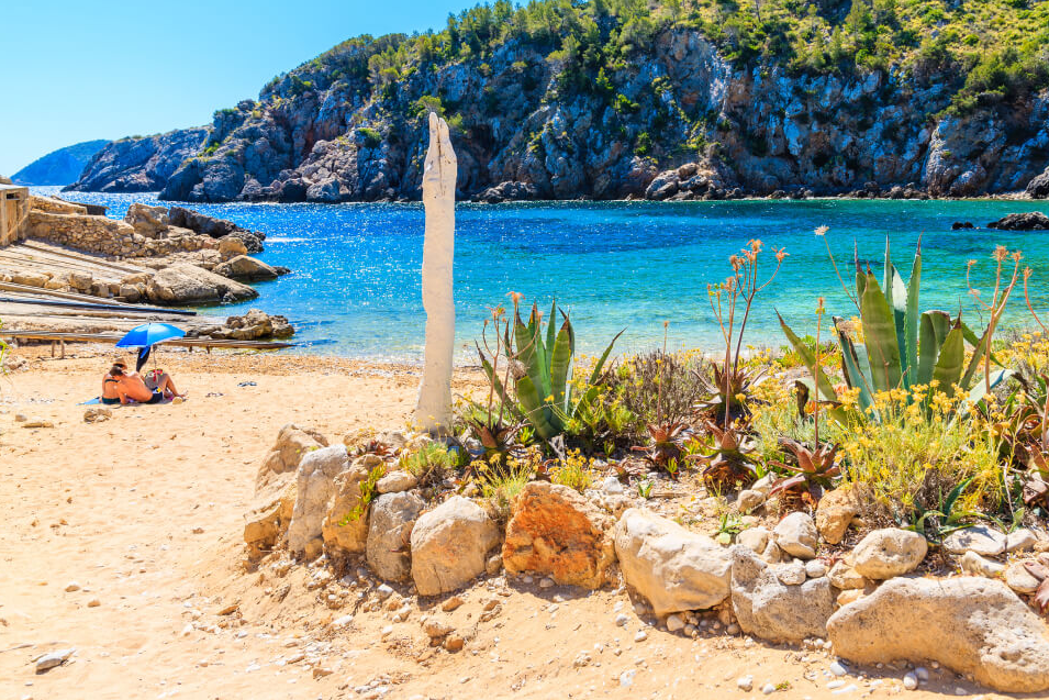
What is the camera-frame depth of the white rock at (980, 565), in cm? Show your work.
Opposite edges: (960, 559), (1002, 573)
Physical span across the view: about 20.7 cm
Span in the image = sqrt((1002 - 960)^2 + (573 - 559)^2) = 44 px
Focal length: about 650 px
Depth = focal length * physical span / span in the image = 650 * 20.7 / 44 = 305.8 cm
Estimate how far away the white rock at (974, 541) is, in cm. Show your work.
Opposite edges: (944, 539), (1006, 544)
Physical span across the view: about 30.4 cm
Span in the image = sqrt((1006 - 944)^2 + (544 - 539)^2) = 62 px
Depth = focal length * physical span / span in the image = 650 * 30.4 / 62 = 318.7 cm
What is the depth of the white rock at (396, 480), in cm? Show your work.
Opposite edges: (375, 487), (417, 479)
Physical span across the view: about 30.0 cm
Span in the image = sqrt((417 - 375)^2 + (487 - 479)^2) = 43 px
Depth = focal length * physical span / span in the image = 650 * 30.0 / 43 = 453.5 cm
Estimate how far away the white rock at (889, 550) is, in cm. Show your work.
Opposite edges: (852, 559), (927, 546)
Physical span across the view: about 36.5 cm
Span in the image = sqrt((927 - 852)^2 + (559 - 546)^2) = 76 px
Depth = focal length * physical span / span in the image = 650 * 36.5 / 76 = 312.2 cm
